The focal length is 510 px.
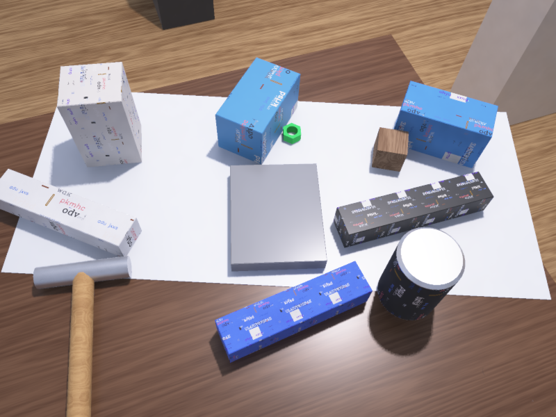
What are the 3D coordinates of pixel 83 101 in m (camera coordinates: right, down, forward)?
(-0.234, -0.128, 0.615)

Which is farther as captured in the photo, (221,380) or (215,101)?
(215,101)

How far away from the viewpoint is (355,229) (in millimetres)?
643

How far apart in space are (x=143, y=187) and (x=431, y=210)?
1.273ft

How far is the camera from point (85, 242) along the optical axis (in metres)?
0.659

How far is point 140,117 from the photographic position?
30.26 inches

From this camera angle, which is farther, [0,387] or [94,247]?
[94,247]

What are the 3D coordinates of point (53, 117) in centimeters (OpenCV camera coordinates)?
(-33.5, -13.5, 76.3)

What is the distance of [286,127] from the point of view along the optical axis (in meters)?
0.752

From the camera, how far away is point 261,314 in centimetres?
58.3

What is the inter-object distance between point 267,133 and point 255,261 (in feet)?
0.586

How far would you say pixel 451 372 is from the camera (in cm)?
59.6

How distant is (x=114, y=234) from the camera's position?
0.629 metres

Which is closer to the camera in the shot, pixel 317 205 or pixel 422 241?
pixel 422 241

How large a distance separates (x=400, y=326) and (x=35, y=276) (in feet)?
1.453

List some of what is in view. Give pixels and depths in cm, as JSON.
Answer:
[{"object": "nut", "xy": [294, 129], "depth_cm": 75.9}, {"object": "box", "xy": [68, 213], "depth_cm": 64.1}]

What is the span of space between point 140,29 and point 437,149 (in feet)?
5.150

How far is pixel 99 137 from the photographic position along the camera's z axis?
0.670m
